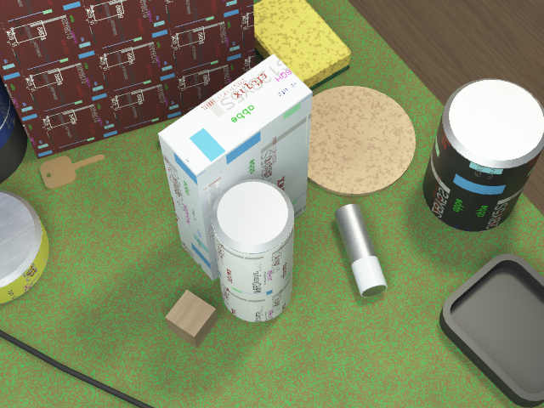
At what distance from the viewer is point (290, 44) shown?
0.80 m

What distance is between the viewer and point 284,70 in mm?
610

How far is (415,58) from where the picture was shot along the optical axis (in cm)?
180.2

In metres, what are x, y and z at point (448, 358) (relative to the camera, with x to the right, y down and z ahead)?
(0.130, 0.113, 0.700)

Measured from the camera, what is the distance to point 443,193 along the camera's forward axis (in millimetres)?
713

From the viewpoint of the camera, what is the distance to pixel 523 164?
0.65 m

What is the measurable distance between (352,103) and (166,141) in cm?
25.1

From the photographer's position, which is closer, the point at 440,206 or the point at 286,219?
the point at 286,219

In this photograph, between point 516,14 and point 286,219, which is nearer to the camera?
point 286,219

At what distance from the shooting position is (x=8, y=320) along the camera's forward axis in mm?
715

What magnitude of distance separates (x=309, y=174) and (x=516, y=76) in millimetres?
1124

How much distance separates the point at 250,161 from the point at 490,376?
0.786ft

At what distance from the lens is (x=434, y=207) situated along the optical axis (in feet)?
2.43

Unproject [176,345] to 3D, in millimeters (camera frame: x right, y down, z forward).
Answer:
(-71, 105, 705)

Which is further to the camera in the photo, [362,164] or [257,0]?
[257,0]

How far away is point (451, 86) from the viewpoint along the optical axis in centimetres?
177.3

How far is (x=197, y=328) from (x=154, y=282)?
65mm
